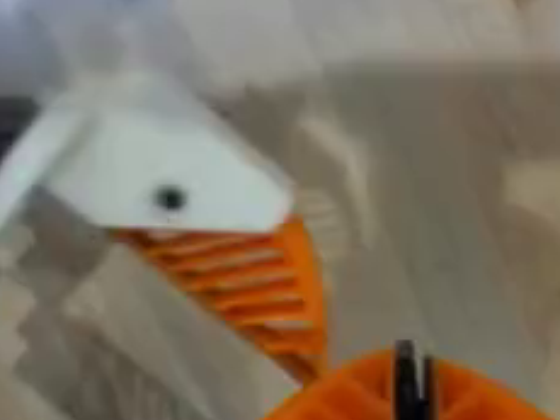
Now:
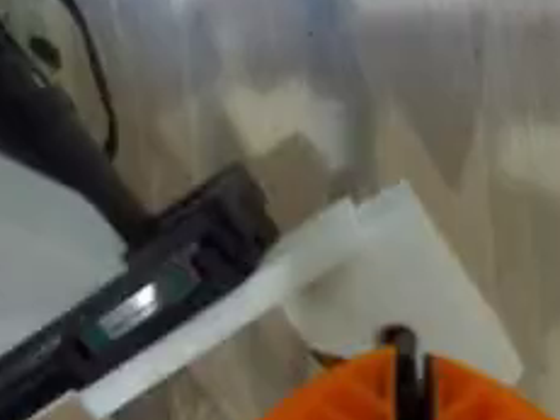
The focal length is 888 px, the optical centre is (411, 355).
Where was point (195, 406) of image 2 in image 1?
[125, 380]
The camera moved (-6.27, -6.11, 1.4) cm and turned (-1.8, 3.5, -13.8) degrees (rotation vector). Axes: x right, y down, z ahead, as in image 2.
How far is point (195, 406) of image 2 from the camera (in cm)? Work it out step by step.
In image 1: (125, 380)
Lens distortion: small
Without the rotation = (125, 380) rotated by (1.8, -3.5, 13.8) degrees = (70, 275)
Shift in y = 275 - 406 = -131 px
Pixels from centre = 275 - 355 = -80 px
Depth = (focal length * move down - pixels from centre * move ahead) / shift = (888 * (-6.11) - (-80) * 1.4) / (-131) = (-5425.68 - (-112)) / (-131) = -5313.68 / (-131) = 40.6 cm
